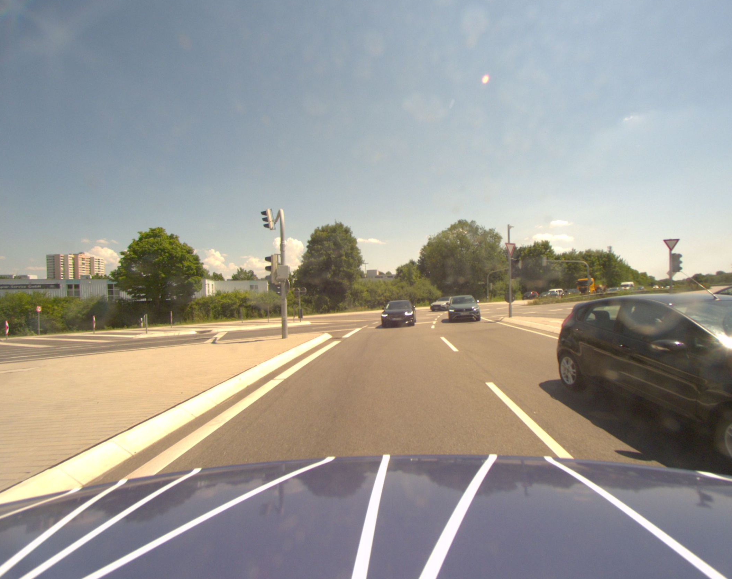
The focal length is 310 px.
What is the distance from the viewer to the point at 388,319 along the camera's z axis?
17267 mm

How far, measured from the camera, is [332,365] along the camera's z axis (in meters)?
7.96

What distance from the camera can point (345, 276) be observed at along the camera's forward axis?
46.1 meters

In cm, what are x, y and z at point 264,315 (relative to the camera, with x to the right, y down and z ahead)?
(-1298, 339, 4172)

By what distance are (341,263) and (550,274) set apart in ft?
153

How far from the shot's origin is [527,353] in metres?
7.97

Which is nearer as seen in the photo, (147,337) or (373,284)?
(147,337)

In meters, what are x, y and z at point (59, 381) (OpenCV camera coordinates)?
(-7.14, 2.15, 7.85)

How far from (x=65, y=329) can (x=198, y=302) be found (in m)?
12.5

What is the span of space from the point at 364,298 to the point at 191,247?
23.6m

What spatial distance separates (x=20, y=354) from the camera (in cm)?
1703

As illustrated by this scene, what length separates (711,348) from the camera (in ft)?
10.2

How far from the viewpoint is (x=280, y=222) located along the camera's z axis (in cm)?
1270

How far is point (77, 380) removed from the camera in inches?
307

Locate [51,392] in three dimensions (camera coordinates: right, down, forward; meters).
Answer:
(-6.23, 2.05, 6.67)

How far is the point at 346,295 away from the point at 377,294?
4.91m

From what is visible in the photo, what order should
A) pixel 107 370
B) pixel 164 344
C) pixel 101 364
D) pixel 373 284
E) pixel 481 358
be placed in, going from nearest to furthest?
pixel 481 358 < pixel 107 370 < pixel 101 364 < pixel 164 344 < pixel 373 284

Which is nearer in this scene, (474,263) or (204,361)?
(204,361)

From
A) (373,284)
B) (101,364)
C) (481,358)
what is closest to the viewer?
(481,358)

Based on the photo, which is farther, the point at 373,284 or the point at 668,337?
the point at 373,284

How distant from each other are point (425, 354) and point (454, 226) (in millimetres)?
56307

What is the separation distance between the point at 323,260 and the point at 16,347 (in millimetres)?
30303

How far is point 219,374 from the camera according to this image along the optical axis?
7.03 m
